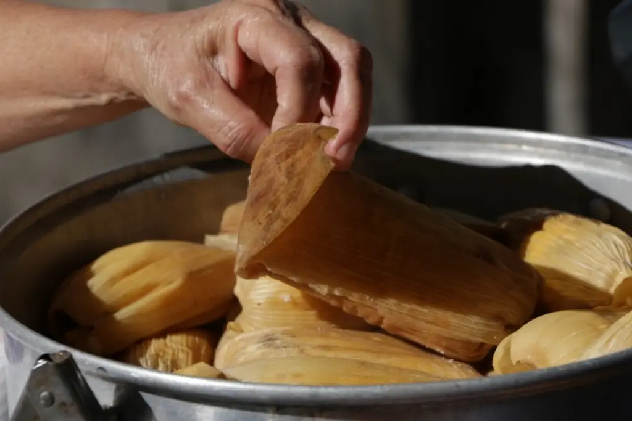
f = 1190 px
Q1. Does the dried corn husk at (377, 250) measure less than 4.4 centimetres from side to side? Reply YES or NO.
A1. NO

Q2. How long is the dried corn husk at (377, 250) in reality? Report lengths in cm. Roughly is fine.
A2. 15 centimetres

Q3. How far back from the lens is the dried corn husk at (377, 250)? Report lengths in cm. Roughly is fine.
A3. 57 centimetres

